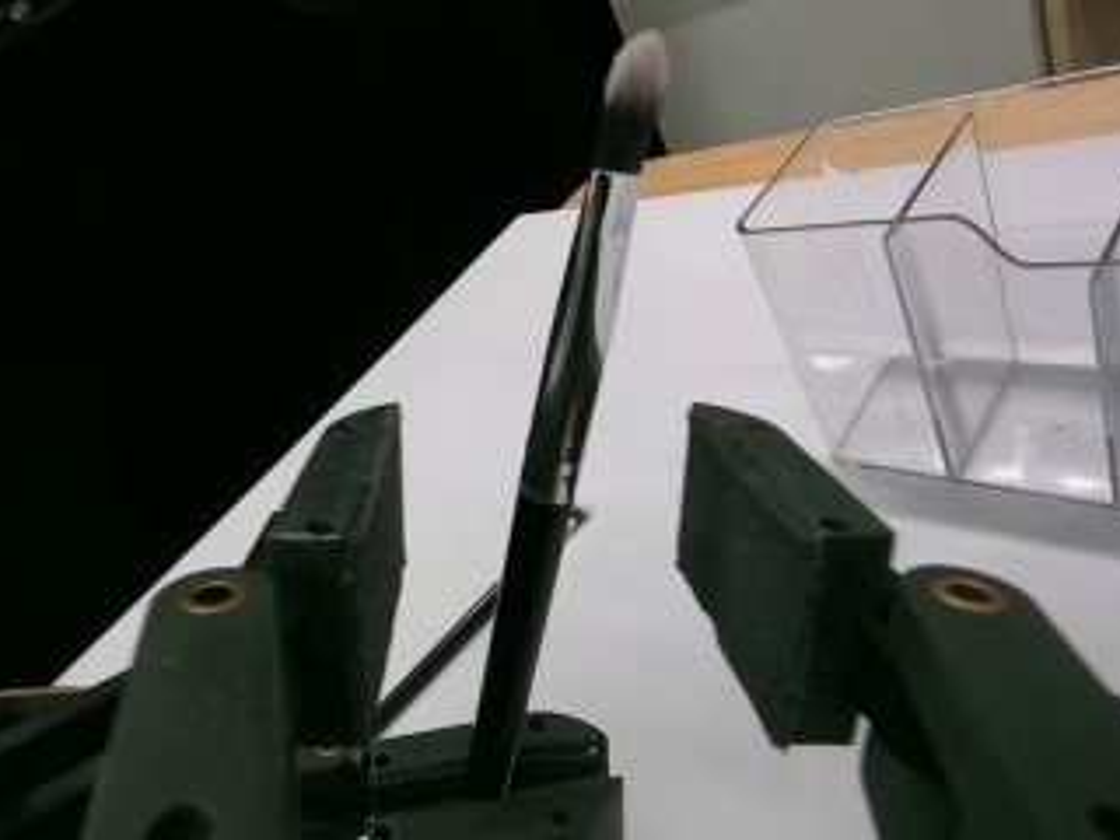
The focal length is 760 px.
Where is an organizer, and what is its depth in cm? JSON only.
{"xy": [992, 264], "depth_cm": 17.8}
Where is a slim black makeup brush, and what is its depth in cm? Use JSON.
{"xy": [638, 64], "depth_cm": 7.5}
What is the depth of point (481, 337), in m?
0.489
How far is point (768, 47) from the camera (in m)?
1.418
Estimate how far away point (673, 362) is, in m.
0.366
